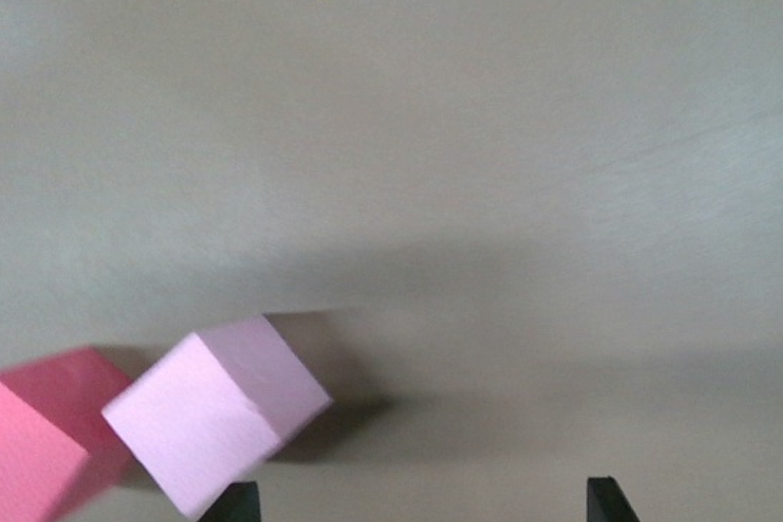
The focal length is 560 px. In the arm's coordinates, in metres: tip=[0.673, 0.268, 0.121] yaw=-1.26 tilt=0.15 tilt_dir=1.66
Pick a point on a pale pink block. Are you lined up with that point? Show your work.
Pale pink block: pixel (226, 397)
Going straight down, the gripper lands at: (473, 379)
Error right in the picture ~ -0.100 m
Error up in the picture ~ 0.006 m (as if seen from straight overhead; perspective puts the point's pixel below the landing spot)
Picture right, in the arm's axes = (cos(yaw), sin(yaw)) = (cos(-1.26), sin(-1.26)) = (0.306, -0.952)
Picture up, in the arm's axes = (-sin(yaw), cos(yaw)) = (0.952, 0.306)
Move = error right * picture right + error up * picture up = -0.100 * (0.306, -0.952) + 0.006 * (0.952, 0.306) = (-0.025, 0.097) m
New position = tip + move = (0.673, 0.268) + (-0.025, 0.097) = (0.648, 0.365) m
Distance to move = sqrt((-0.025)**2 + 0.097**2) = 0.100 m
Lined up (within 0.02 m)? 0.100 >= 0.02, so no
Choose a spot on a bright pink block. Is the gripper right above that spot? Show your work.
Bright pink block: pixel (61, 453)
Going straight down, the gripper lands at: (473, 379)
Error right in the picture ~ -0.184 m
Error up in the picture ~ -0.023 m
Picture right, in the arm's axes = (cos(yaw), sin(yaw)) = (cos(-1.26), sin(-1.26)) = (0.306, -0.952)
Picture up, in the arm's axes = (-sin(yaw), cos(yaw)) = (0.952, 0.306)
Move = error right * picture right + error up * picture up = -0.184 * (0.306, -0.952) + (-0.023) * (0.952, 0.306) = (-0.078, 0.168) m
New position = tip + move = (0.673, 0.268) + (-0.078, 0.168) = (0.595, 0.436) m
Distance to move = sqrt((-0.078)**2 + 0.168**2) = 0.185 m
Lined up (within 0.02 m)? 0.185 >= 0.02, so no
